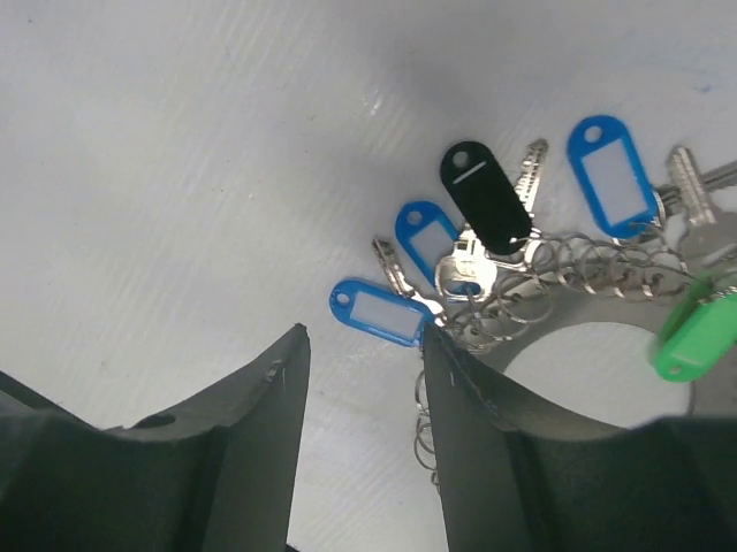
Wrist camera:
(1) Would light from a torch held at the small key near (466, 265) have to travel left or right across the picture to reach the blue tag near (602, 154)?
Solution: right
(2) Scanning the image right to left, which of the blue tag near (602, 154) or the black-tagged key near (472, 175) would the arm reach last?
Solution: the black-tagged key
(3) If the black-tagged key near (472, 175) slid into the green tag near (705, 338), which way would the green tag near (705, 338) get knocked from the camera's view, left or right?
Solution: right
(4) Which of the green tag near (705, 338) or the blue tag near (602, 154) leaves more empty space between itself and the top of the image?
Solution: the green tag
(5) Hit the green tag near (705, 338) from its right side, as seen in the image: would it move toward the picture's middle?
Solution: yes
